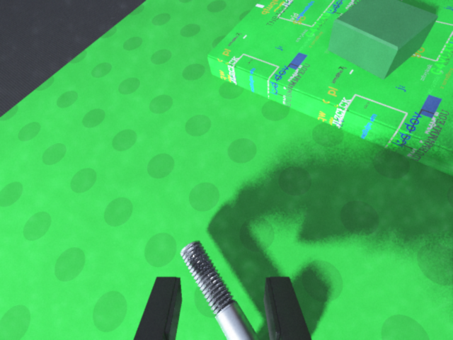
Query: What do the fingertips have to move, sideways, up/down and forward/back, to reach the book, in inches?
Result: right by 2.8, up by 2.8, forward by 3.4
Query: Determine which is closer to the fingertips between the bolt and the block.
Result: bolt
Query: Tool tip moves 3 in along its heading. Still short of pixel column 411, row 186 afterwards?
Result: no
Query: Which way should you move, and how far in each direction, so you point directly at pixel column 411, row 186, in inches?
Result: right by 4.1, up by 0.9
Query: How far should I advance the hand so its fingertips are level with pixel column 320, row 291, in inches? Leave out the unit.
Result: 0.5
